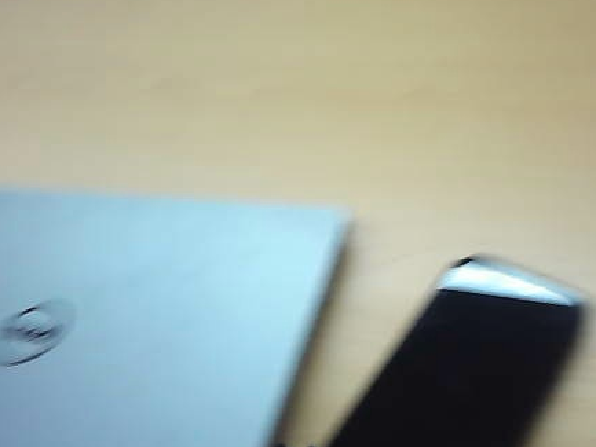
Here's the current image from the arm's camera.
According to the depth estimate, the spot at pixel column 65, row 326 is 37.3 centimeters from the camera.
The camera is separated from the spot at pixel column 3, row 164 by 54.2 centimeters.
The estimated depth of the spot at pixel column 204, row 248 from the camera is 39.4 centimeters.
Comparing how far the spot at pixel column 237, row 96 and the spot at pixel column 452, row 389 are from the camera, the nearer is the spot at pixel column 452, row 389.
